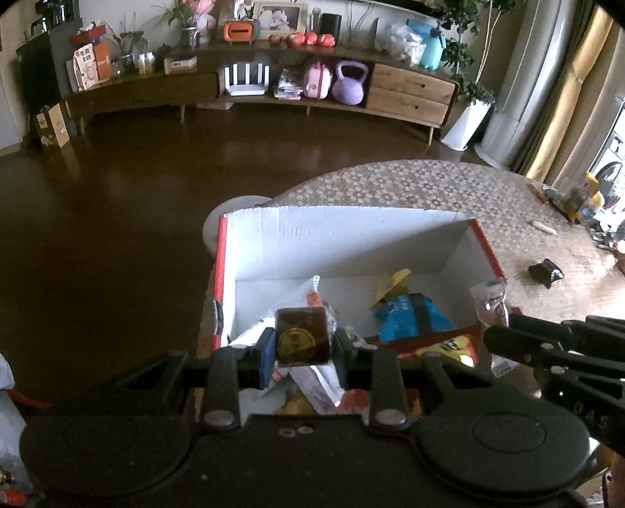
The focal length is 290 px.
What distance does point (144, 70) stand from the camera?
1.28 metres

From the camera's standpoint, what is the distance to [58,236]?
99.9 cm

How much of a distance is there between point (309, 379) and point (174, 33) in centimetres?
208.3

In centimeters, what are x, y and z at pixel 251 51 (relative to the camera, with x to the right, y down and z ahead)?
(-32.0, -125.6, 134.3)

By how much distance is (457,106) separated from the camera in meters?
1.40

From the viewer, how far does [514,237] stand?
1.505ft

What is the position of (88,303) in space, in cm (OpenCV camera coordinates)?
(-80.7, 13.4, 85.0)

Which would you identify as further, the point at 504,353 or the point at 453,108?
the point at 453,108

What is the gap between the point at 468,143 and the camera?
5.696 feet

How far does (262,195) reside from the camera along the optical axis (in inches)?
48.35

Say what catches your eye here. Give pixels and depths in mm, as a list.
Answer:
- black snack packet (545, 271): 381 mm
- small brown wrapped cake (302, 336): 129 mm
- open cardboard box (344, 230): 302 mm

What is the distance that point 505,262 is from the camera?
1.367 ft

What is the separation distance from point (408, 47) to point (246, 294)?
5.288 ft

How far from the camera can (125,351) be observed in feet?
2.57

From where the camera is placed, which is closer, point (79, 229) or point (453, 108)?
point (79, 229)

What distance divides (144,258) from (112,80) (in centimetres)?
138.3

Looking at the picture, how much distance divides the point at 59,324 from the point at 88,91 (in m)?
1.53

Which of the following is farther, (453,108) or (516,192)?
(453,108)
